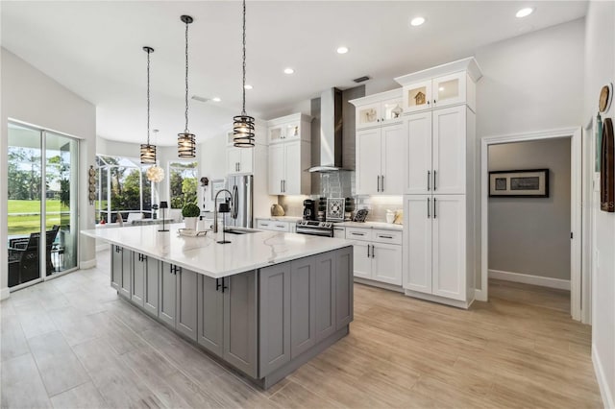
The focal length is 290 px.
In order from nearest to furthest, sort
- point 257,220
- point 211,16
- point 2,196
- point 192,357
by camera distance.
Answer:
point 192,357
point 211,16
point 2,196
point 257,220

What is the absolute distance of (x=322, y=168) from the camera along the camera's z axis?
514cm

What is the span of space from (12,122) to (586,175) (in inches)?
284

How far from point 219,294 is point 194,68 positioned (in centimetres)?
355

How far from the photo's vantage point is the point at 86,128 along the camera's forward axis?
551 centimetres

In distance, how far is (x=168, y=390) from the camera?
6.72ft

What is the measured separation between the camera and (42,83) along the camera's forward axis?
4473 mm

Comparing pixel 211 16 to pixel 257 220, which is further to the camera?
pixel 257 220

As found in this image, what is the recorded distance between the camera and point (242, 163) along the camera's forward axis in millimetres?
6070

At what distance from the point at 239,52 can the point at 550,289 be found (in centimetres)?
552

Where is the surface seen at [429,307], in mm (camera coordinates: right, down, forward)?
(1507, 1281, 3641)

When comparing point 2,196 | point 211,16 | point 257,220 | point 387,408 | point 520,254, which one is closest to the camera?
point 387,408

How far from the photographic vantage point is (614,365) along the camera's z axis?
1688 millimetres

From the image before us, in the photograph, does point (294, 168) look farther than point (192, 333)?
Yes

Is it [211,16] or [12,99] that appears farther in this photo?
[12,99]

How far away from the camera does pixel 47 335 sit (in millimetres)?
2871

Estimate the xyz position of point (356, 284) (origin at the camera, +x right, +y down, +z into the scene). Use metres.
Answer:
(0.76, 1.25, 4.59)

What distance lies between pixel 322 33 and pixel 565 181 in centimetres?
410

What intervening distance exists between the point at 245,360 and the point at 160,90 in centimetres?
492

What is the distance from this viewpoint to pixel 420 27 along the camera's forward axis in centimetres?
333

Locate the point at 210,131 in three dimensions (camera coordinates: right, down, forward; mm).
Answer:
(-2711, -2064, 8242)

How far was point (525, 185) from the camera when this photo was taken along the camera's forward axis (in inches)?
181

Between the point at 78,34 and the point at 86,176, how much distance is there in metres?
2.96
